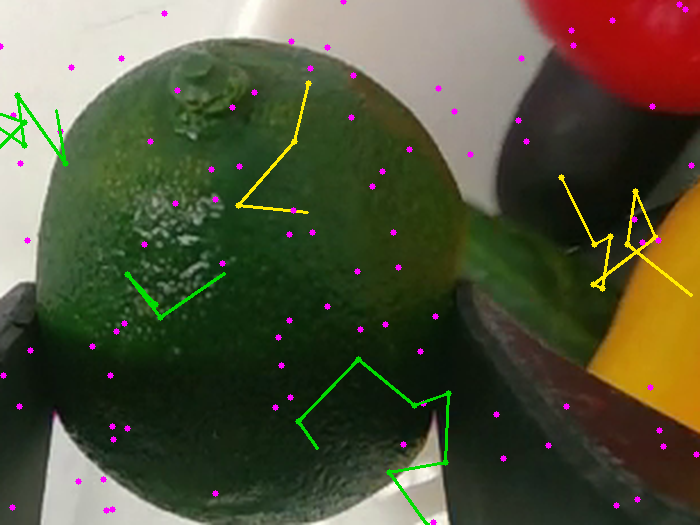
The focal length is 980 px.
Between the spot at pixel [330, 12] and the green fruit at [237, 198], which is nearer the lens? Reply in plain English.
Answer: The green fruit at [237, 198] is nearer the lens.
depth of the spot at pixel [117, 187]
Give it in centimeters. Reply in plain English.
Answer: Roughly 11.6 centimeters from the viewpoint.
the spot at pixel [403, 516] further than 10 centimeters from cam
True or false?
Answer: True
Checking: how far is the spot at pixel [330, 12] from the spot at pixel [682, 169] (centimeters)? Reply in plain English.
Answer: I'd say 12.3 centimeters.
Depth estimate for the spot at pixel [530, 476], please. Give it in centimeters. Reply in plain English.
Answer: I'd say 9.7 centimeters.
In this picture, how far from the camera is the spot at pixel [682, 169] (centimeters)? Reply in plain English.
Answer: That's 30.2 centimeters.
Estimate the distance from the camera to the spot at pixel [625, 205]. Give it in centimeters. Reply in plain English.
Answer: Roughly 30.3 centimeters from the viewpoint.
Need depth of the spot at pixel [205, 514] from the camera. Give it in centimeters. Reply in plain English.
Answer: About 13.1 centimeters from the camera.
